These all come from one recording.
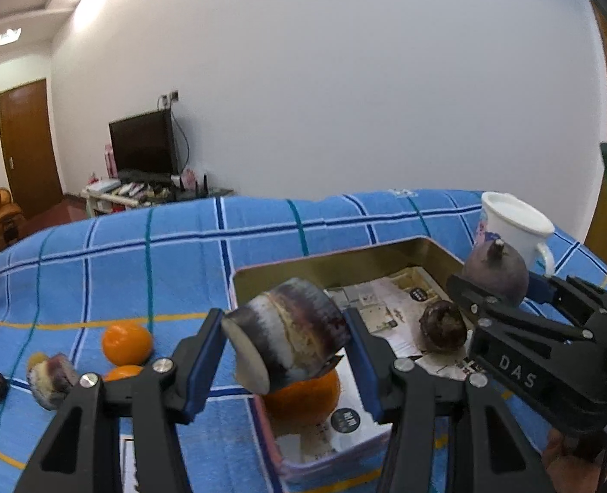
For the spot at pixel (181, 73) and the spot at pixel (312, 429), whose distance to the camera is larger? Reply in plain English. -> Looks like the spot at pixel (181, 73).
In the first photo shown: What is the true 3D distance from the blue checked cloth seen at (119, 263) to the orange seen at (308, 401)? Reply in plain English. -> Straight line: 22.1 cm.
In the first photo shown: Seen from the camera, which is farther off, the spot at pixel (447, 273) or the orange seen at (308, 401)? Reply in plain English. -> The spot at pixel (447, 273) sits farther back.
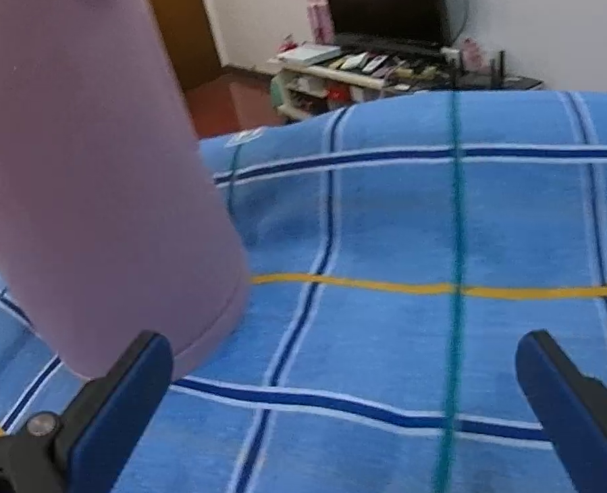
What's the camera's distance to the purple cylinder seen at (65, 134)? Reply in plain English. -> 13.3 cm or so.
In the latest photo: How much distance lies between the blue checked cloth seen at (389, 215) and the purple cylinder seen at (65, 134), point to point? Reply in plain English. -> ~17.3 cm
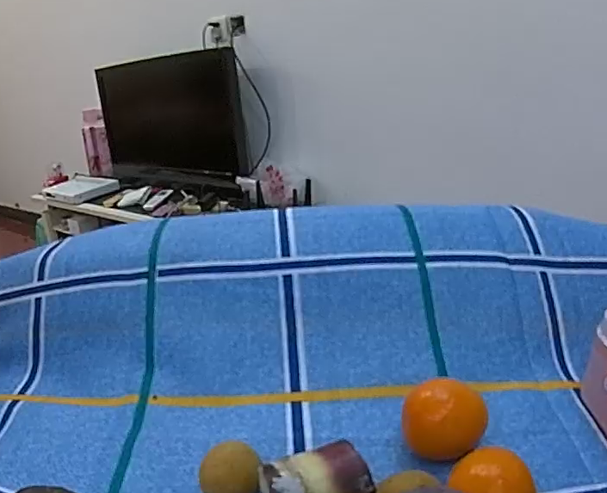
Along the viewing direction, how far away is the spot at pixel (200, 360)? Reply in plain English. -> The depth is 27.2 cm.
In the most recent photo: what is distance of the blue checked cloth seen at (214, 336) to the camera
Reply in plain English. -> 28.1 cm.
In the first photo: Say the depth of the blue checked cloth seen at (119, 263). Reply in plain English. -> Close to 21.8 cm.
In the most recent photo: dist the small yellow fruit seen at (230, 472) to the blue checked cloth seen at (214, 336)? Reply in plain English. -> Somewhere around 10.3 cm.
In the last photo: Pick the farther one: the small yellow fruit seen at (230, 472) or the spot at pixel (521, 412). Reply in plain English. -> The spot at pixel (521, 412).
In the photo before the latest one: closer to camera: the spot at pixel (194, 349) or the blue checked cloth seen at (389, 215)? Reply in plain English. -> The spot at pixel (194, 349) is the nearer one.
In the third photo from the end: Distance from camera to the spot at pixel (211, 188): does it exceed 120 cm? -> Yes
